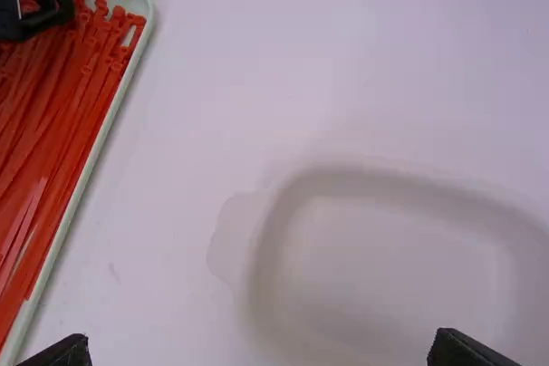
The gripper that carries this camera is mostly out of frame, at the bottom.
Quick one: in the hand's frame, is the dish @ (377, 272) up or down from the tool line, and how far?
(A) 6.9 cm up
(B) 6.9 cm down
B
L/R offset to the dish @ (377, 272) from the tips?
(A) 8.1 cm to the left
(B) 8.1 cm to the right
B
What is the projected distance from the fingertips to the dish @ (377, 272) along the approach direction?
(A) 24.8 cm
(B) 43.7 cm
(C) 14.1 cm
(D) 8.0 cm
C
